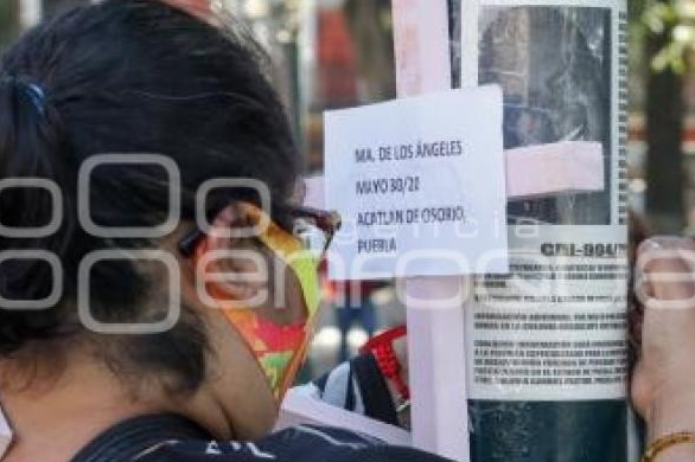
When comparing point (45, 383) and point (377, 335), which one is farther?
point (377, 335)

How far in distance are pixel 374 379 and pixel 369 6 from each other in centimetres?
1674

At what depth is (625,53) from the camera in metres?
2.12

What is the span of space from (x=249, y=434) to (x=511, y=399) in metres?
0.38

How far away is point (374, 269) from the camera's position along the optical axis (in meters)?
2.13

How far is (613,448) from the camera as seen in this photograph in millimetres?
2118

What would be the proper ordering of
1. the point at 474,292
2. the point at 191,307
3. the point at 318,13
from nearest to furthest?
the point at 191,307 < the point at 474,292 < the point at 318,13

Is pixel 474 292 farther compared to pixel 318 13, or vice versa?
pixel 318 13

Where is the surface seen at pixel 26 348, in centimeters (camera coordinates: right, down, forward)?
(-31, 11, 179)

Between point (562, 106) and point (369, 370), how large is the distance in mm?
473

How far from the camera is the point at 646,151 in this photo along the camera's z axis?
68.9ft

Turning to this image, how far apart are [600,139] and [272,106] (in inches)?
18.3

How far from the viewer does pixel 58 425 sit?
1.76 metres

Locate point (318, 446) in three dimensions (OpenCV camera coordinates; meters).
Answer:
(-0.03, 0.19, 1.68)

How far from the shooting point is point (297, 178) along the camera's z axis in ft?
6.07

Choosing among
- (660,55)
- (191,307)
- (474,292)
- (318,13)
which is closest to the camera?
(191,307)

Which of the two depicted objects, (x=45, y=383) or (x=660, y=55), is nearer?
(x=45, y=383)

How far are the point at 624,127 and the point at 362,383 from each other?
1.59 ft

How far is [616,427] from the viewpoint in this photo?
210 centimetres

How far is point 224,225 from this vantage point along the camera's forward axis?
1764 millimetres

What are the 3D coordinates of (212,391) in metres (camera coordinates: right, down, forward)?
(-0.13, 0.15, 1.79)

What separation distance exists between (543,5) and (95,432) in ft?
2.35

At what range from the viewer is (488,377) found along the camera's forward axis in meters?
2.09
